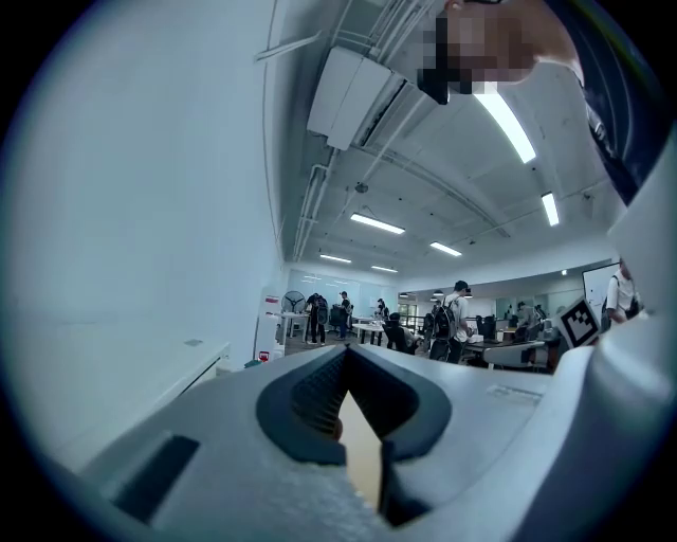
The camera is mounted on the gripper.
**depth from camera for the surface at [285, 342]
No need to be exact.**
345 centimetres

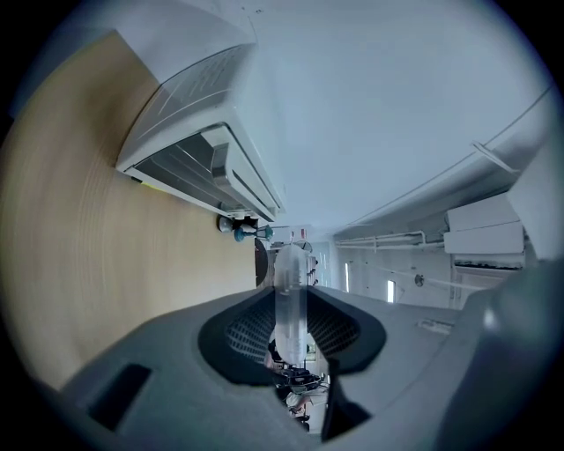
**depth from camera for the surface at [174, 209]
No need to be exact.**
30 centimetres

